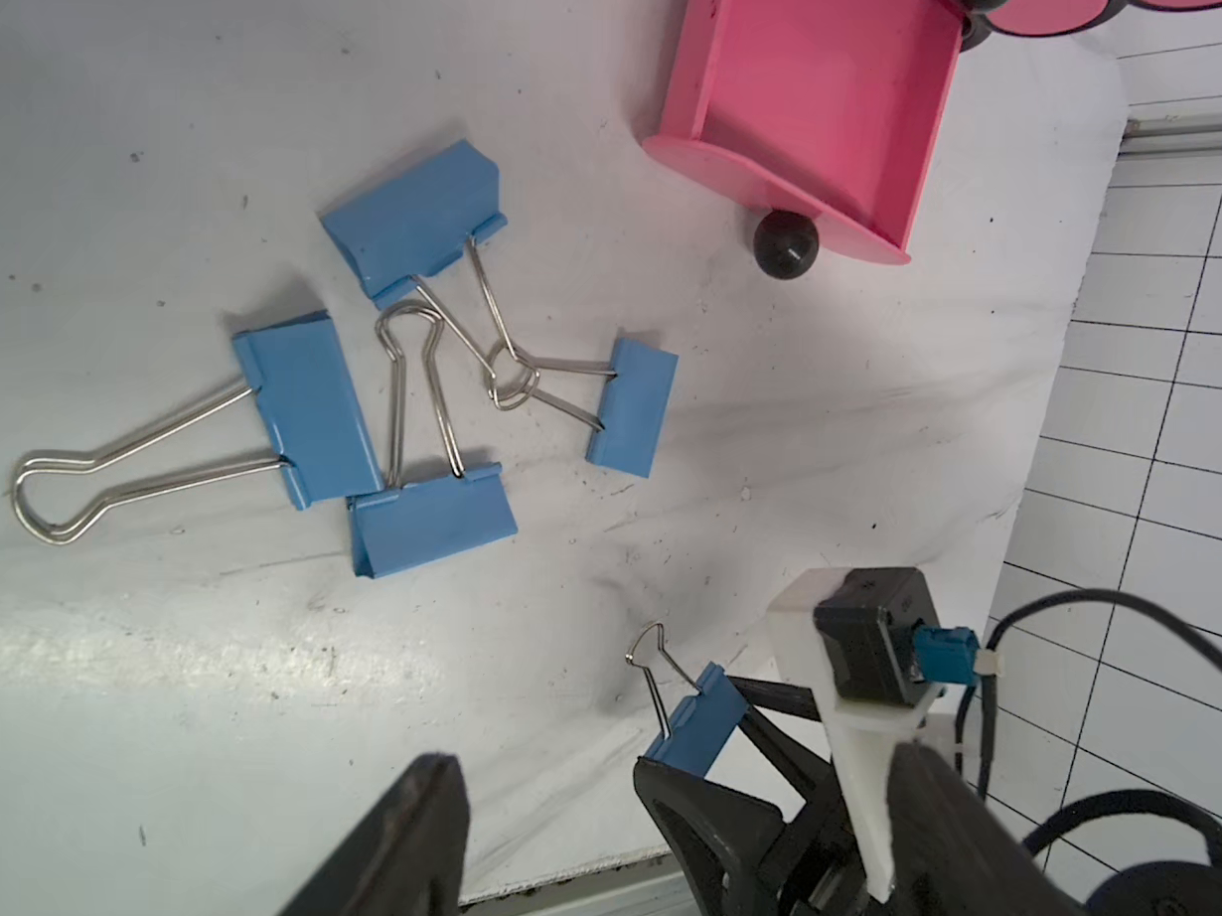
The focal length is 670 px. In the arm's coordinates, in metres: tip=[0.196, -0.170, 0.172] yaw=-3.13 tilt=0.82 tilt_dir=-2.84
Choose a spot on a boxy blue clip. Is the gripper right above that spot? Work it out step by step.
Boxy blue clip: pixel (402, 229)
Spot straight below the gripper: (284, 482)
Offset right in the image ≈ 0.038 m
Offset up in the image ≈ 0.067 m
Image right, in the arm's axes = (cos(yaw), sin(yaw)) = (cos(-3.13), sin(-3.13)) = (-1.000, -0.012)
Image up, in the arm's axes = (-sin(yaw), cos(yaw)) = (0.012, -1.000)
Move = offset right × image right + offset up × image up = 0.038 × (-1.000, -0.012) + 0.067 × (0.012, -1.000) = (-0.037, -0.067) m
New position = tip + move = (0.196, -0.170) + (-0.037, -0.067) = (0.159, -0.237) m
Length of the move = √((-0.037)² + (-0.067)²) = 0.077 m
Lined up (within 0.02 m)? 0.077 ≥ 0.02, so no
